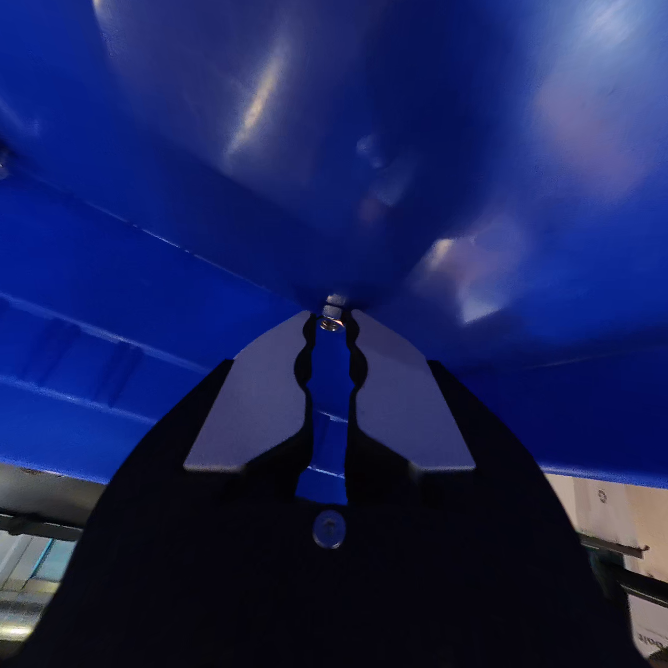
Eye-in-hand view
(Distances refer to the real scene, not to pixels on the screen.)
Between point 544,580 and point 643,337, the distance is 4.4in.
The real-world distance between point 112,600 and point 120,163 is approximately 4.7in.
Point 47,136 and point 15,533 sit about 149.2in from each other.
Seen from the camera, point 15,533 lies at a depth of 91.4in.
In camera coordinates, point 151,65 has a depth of 2.7in.
